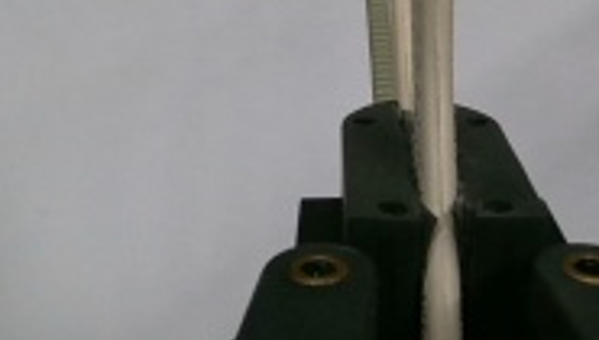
Camera distance of pixel 302,263?
Pixel 302,263 sits about 7.9 centimetres away.

Tell me the distance from the camera to pixel 30,182.
Roughly 30.1 centimetres from the viewpoint.

For this image, is the camera closer to pixel 192,208 or not, when compared with pixel 438,11? Yes or no?
no

What's the straight distance from pixel 212,131 over to pixel 438,11?
Just about 23.7 centimetres.

Pixel 212,131 is how far from the camera?
About 31.5 centimetres.

Could you estimate how far pixel 344,95 is from the camera?
Around 32.7 centimetres.

In this picture, how far from the camera is pixel 480,105?
Somewhere near 32.4 centimetres.

how far between pixel 302,263 and pixel 30,182
About 24.8 centimetres.

